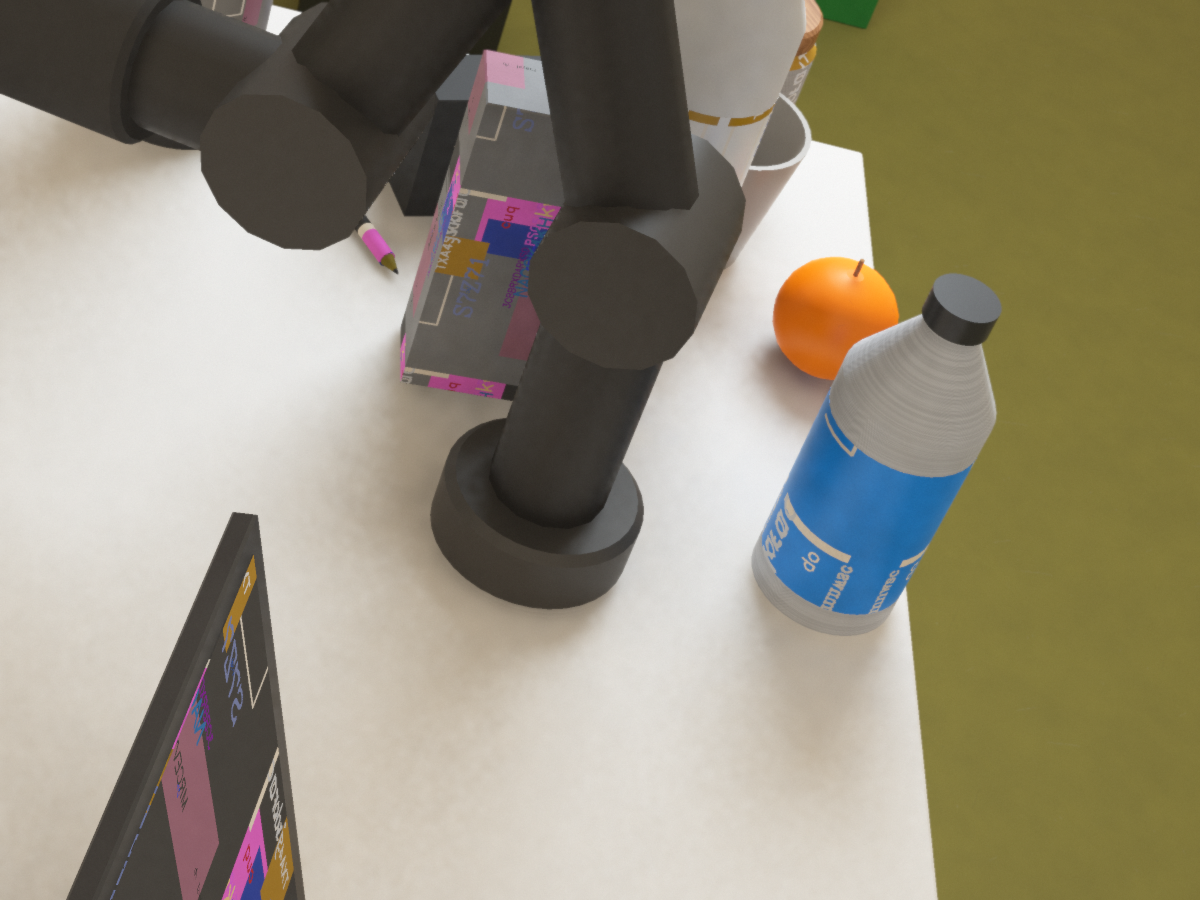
Input: please estimate depth for the bottle at (881, 464)
Tell me briefly.
Output: It's about 988 mm away.
Input: please estimate depth for the spot at pixel (731, 126)
Tell me briefly.
Output: It's about 1061 mm away.
Input: please estimate depth for the spot at pixel (620, 357)
Tell me briefly.
Output: It's about 922 mm away.
Input: please estimate depth for the spot at pixel (18, 369)
Tell me briefly.
Output: It's about 1033 mm away.
